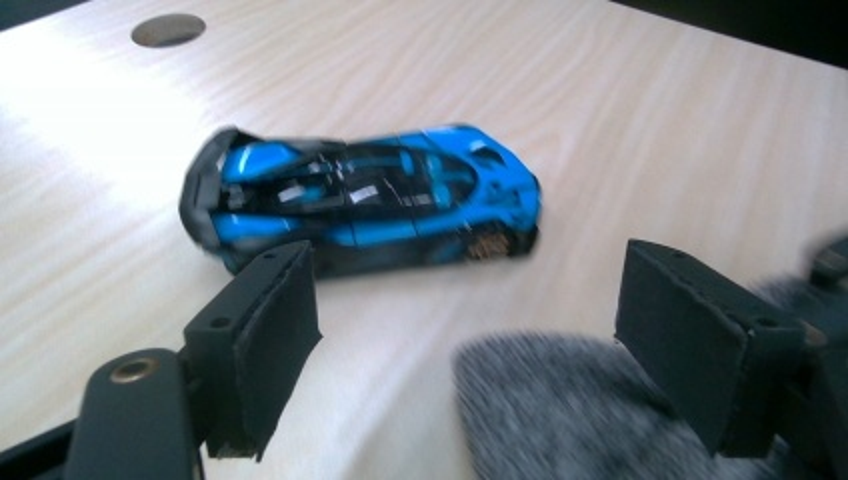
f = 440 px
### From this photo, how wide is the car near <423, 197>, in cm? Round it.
approx. 6 centimetres

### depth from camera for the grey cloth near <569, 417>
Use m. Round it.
approx. 0.15 metres

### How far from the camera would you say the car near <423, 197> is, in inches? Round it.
approx. 7 inches

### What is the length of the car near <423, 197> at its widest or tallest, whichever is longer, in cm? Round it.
approx. 15 centimetres

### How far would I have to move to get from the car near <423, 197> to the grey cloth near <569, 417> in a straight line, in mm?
approx. 99 millimetres

